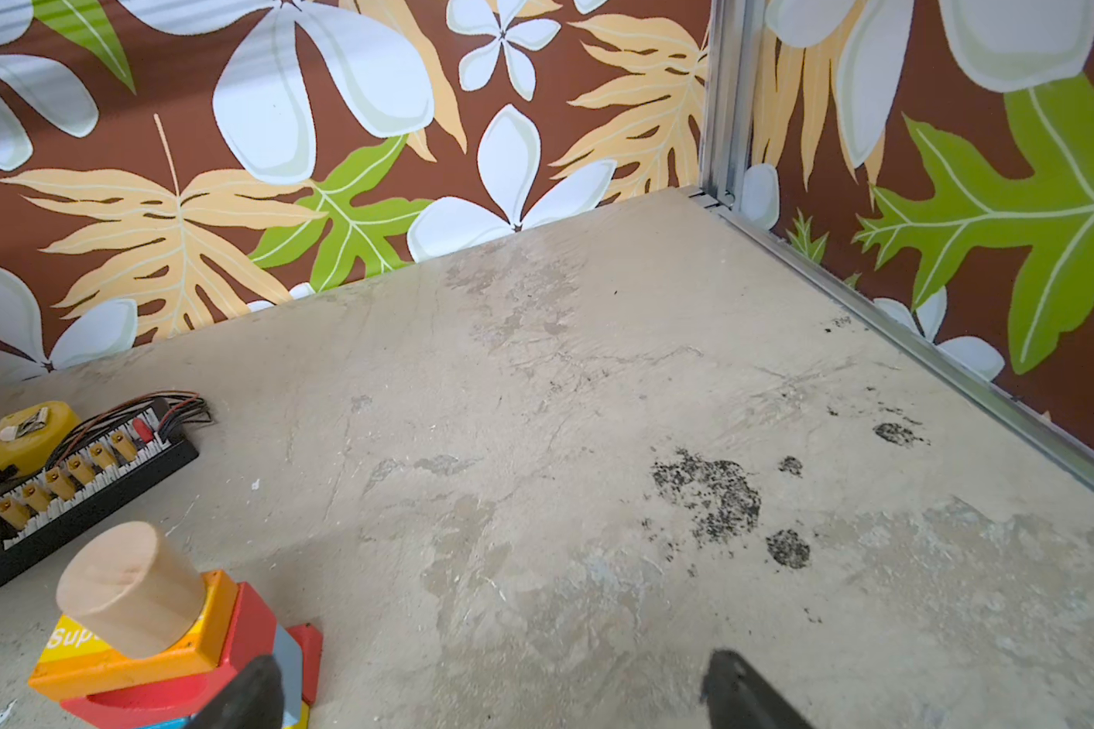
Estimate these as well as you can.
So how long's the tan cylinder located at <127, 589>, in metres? 0.041 m
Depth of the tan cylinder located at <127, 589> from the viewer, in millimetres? 151 mm
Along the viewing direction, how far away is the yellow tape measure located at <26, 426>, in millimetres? 398 mm
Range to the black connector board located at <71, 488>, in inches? 13.8 in
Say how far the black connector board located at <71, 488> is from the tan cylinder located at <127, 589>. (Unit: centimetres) 26.7 cm
